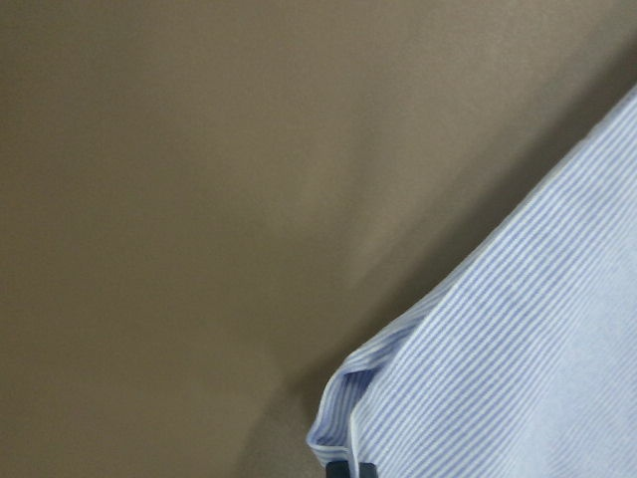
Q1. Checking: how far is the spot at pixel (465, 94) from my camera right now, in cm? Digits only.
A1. 17.9

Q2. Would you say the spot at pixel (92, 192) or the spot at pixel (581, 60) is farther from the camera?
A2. spot at pixel (581, 60)

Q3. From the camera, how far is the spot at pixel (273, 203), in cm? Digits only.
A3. 17.1

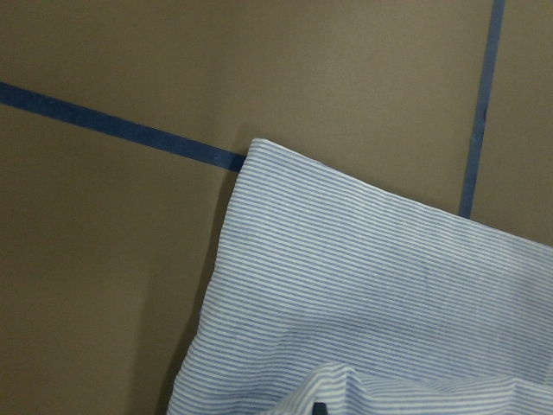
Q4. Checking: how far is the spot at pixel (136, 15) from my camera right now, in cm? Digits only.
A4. 20.6

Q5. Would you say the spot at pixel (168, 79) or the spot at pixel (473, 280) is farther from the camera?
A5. spot at pixel (473, 280)

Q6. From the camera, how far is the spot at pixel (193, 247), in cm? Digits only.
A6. 21.0

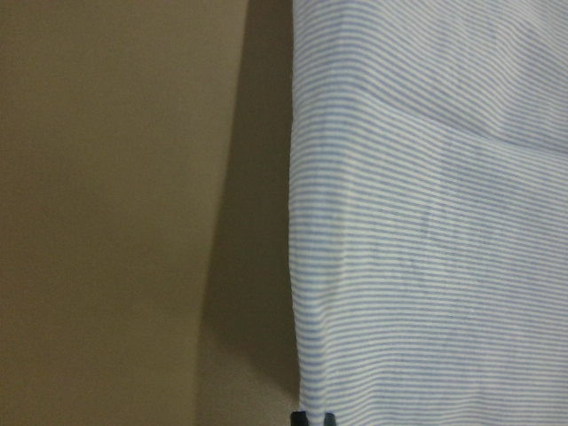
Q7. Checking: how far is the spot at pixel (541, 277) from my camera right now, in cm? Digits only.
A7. 21.7

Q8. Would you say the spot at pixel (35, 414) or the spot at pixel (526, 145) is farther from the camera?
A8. spot at pixel (526, 145)

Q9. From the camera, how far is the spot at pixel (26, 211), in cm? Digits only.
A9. 15.9

